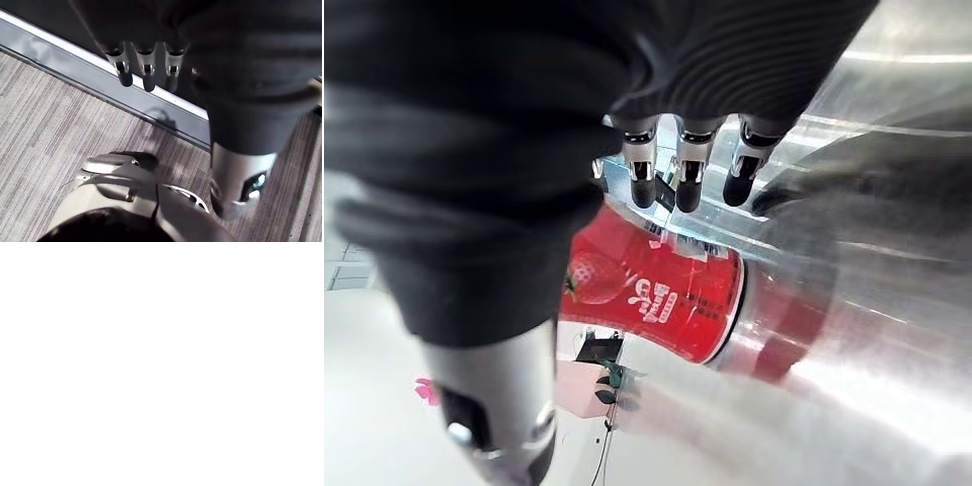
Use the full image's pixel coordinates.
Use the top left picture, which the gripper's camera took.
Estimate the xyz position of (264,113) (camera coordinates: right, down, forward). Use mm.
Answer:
(39, -4, 61)

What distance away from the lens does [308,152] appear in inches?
24.66

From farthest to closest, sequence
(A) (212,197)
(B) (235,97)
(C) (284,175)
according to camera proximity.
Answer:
(C) (284,175) > (A) (212,197) > (B) (235,97)

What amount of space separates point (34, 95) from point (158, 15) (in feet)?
2.175

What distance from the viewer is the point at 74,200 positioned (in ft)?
0.472

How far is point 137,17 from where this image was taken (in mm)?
68

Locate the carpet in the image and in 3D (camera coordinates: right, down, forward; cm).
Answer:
(45, 127), at (-41.3, 0.6, 52.6)

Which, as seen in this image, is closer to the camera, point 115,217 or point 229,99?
point 229,99

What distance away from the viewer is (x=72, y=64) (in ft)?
1.453

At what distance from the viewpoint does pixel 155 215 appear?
116 mm

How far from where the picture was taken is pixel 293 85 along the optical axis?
53mm

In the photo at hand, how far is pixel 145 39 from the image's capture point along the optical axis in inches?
3.13

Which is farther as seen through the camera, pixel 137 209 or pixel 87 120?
pixel 87 120

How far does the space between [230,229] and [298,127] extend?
493 millimetres

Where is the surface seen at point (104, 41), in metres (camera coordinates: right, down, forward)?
(-0.036, -0.048, 0.089)

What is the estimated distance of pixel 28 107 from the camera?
530 millimetres

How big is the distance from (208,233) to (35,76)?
27.97 inches

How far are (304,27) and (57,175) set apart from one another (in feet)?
2.099
